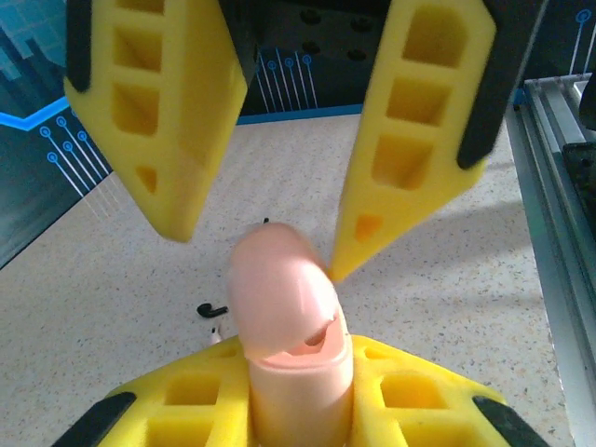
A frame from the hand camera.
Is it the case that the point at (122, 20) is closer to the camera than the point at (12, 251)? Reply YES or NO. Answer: YES
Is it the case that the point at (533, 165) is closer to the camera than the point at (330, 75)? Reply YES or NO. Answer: YES
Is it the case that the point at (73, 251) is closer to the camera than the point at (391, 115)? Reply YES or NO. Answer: NO
